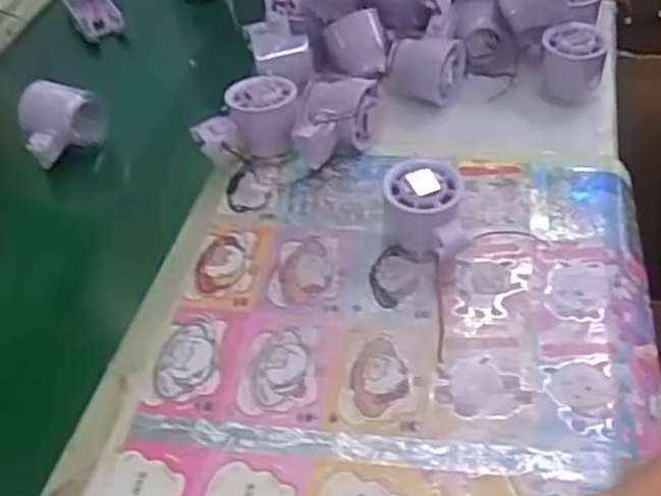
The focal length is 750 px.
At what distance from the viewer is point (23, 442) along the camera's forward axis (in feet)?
3.238

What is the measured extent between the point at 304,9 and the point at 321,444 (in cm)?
42.5

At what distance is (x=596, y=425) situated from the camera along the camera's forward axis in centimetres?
45.1

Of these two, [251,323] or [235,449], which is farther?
[251,323]

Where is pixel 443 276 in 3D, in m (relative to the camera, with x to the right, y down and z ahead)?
(0.084, 0.021, 0.547)

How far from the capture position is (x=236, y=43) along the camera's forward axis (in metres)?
0.908

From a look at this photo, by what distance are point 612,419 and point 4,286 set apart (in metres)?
0.759

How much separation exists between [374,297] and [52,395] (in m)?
0.624

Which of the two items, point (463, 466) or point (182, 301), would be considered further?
point (182, 301)

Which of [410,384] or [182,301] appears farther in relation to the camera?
[182,301]

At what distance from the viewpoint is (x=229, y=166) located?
644 millimetres

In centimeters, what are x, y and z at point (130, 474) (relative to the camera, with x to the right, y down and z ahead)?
(-11.9, 13.7, 45.9)

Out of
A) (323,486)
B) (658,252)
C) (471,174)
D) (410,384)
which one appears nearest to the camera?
(323,486)

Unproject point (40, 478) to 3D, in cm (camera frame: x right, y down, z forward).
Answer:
(-36.8, 29.6, 98.7)

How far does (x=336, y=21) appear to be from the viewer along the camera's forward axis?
690 mm

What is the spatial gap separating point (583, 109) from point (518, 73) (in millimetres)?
70

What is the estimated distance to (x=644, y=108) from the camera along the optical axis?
96.8 cm

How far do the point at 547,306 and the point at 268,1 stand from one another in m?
0.378

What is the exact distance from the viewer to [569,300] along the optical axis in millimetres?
520

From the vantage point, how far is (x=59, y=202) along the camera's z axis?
3.076ft

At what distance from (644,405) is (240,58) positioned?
624 mm

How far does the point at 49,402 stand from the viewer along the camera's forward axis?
1.004 meters

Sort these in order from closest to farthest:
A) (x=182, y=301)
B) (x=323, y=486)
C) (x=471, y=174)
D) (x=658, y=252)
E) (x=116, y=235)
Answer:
(x=323, y=486) < (x=182, y=301) < (x=471, y=174) < (x=658, y=252) < (x=116, y=235)
